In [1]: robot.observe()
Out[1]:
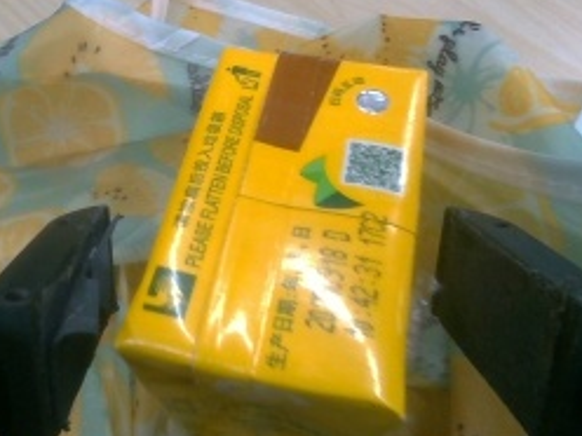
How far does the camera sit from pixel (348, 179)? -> It's 8.5 centimetres away.
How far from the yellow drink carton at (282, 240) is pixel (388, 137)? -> Just about 2.7 centimetres.
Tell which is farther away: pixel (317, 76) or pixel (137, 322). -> Pixel (317, 76) sits farther back.
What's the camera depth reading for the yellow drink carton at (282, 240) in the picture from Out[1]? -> 8.0 centimetres, roughly.
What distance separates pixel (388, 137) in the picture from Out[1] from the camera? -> About 9.0 centimetres from the camera.
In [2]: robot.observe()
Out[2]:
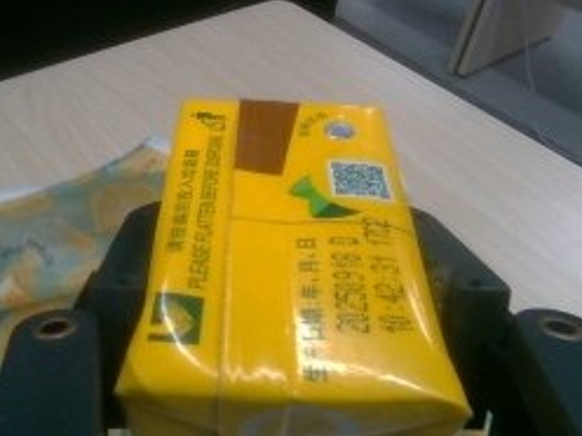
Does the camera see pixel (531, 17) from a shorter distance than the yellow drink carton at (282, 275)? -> No.
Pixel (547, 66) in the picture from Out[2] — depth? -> The depth is 193.7 centimetres.
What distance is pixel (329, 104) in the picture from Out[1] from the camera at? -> That's 9.3 centimetres.
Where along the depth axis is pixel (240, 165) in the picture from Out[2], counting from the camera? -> Around 9.1 centimetres.
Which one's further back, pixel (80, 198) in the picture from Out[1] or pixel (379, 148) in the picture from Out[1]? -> Pixel (80, 198) in the picture from Out[1] is more distant.
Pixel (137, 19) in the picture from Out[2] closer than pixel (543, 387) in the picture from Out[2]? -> No.
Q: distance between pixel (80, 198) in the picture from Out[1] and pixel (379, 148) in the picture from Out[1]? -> Just about 11.9 centimetres.
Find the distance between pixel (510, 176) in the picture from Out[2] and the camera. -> Around 45.2 centimetres.
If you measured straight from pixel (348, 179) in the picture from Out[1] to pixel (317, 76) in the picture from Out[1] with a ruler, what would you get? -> Straight line: 2.3 centimetres.
